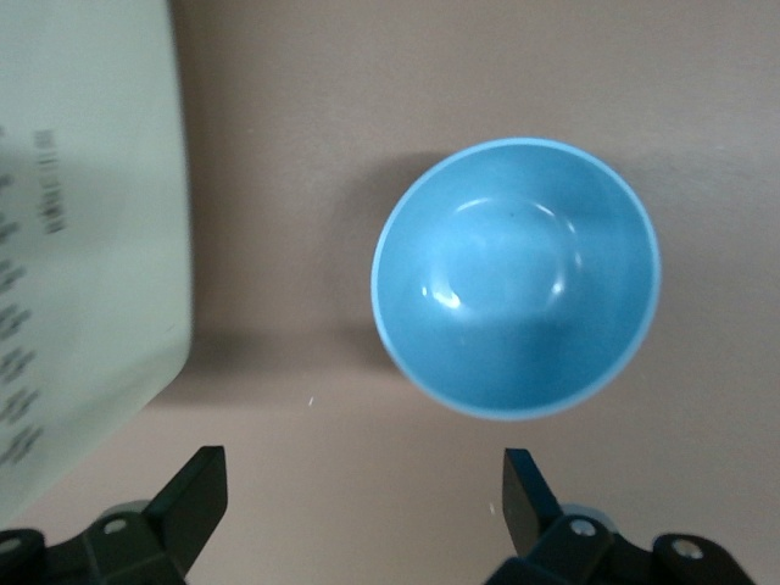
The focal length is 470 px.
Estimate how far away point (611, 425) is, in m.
0.294
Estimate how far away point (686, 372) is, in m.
0.284
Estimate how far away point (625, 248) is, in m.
0.232
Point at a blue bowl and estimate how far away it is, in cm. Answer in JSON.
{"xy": [516, 274], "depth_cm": 26.1}
